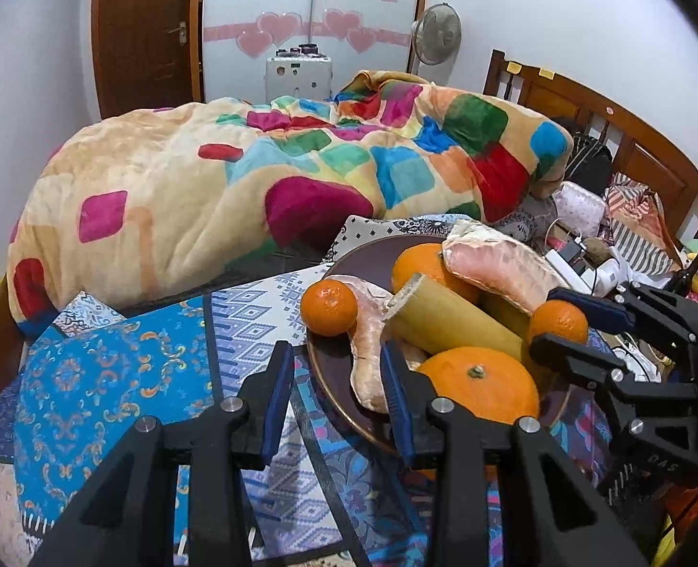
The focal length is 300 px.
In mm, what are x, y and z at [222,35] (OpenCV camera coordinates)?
(-734, -1468, 1153)

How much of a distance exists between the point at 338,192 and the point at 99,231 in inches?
13.84

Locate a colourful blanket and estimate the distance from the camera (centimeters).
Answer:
[251, 176], 35.0 centimeters

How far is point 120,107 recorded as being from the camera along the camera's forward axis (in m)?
1.496

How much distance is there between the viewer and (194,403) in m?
0.152

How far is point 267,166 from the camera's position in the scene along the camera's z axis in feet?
1.187

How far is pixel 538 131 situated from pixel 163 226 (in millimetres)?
697

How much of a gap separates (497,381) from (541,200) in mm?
733

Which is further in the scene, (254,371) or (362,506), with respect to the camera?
(254,371)

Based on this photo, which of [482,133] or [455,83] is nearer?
[482,133]

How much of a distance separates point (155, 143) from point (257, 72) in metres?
1.398

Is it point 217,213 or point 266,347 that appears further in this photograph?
point 217,213

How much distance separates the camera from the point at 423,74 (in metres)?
1.574

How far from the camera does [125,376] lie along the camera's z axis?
15.3 cm

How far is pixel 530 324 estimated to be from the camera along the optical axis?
13.3 centimetres

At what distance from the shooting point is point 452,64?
4.629 feet

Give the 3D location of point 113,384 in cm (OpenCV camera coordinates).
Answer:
(-16.1, 7.2, 14.6)

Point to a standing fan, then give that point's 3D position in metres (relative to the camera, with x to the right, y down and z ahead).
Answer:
[436,34], at (0.499, -1.361, 1.137)

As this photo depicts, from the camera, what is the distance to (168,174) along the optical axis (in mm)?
365
